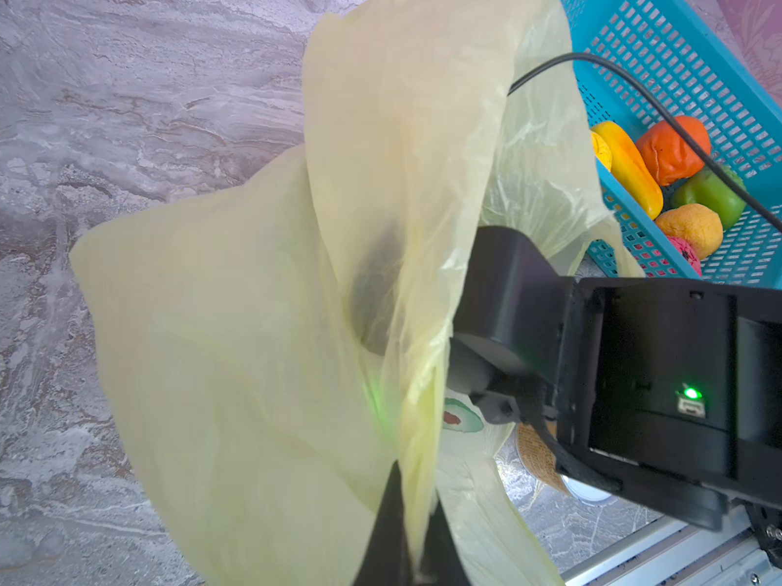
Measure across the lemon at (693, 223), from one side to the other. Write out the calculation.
Actual span ~ 4.3 cm
Edge pixels: (683, 239), (705, 207)
Span in pixels = sqrt((705 - 683)**2 + (239 - 207)**2) = 39 px
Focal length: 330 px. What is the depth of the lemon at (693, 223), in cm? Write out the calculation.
Depth = focal length * actual span / span in pixels = 330 * 4.3 / 39 = 36.4 cm
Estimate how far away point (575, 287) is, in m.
0.136
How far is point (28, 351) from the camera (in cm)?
24.8
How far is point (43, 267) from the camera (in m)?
0.262
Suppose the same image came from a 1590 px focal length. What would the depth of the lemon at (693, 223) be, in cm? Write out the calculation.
Depth = focal length * actual span / span in pixels = 1590 * 4.3 / 39 = 175.3 cm
